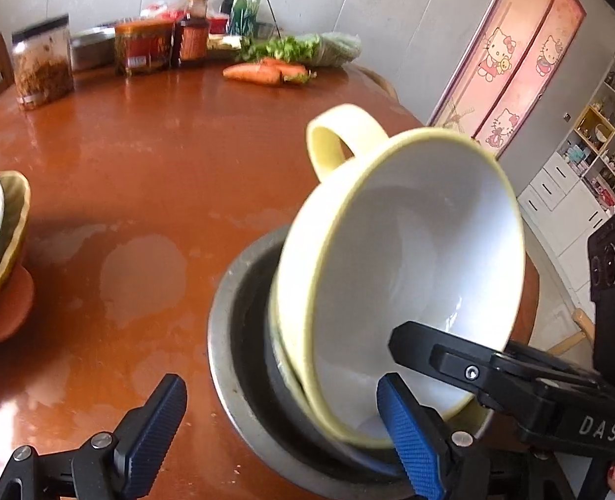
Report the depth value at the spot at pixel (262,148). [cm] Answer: 29.0 centimetres
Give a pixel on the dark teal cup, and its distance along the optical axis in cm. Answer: There isn't a dark teal cup in this view.
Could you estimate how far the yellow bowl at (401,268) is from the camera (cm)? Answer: 13.4 centimetres
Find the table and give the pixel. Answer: (139,174)
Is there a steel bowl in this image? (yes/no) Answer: yes
